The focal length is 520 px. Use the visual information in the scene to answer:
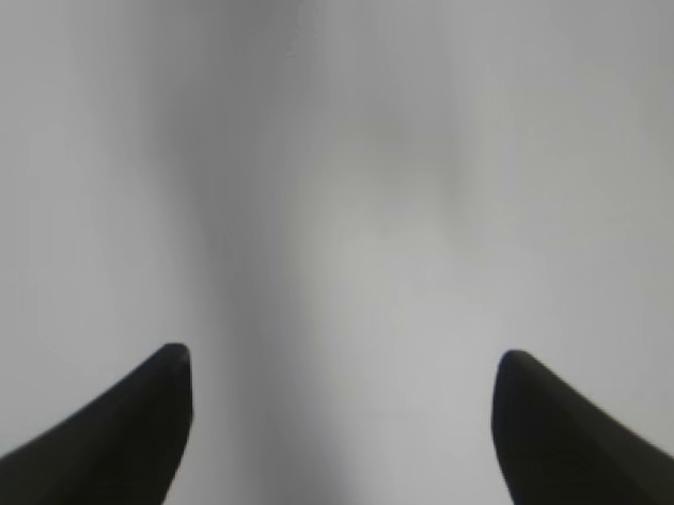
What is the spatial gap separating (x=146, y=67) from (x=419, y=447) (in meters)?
0.223

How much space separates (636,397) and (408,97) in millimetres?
171

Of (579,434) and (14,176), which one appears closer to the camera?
(579,434)

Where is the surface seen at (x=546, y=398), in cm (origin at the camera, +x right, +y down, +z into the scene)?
(3.8, 2.6, 9.6)

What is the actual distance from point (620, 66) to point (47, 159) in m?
0.266

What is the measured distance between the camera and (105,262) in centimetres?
26.1

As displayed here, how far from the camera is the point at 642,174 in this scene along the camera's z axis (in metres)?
0.230

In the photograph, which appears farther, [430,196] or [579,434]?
[430,196]

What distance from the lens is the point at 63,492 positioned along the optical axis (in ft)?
0.224

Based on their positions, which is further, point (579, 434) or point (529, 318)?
point (529, 318)

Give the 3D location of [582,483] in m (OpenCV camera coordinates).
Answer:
(0.038, 0.036, 0.083)

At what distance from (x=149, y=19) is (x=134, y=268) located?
0.386ft

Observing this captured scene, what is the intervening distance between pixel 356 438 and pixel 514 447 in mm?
163

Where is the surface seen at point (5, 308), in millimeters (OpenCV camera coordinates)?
(-168, 28, 270)

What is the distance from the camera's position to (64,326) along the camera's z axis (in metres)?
0.268

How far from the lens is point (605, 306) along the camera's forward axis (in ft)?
0.786

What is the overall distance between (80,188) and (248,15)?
0.380 feet

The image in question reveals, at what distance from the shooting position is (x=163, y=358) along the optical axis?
10.9 cm

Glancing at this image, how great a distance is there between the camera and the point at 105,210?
25.7cm

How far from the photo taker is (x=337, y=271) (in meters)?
0.250

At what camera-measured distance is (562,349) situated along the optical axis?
9.62 inches
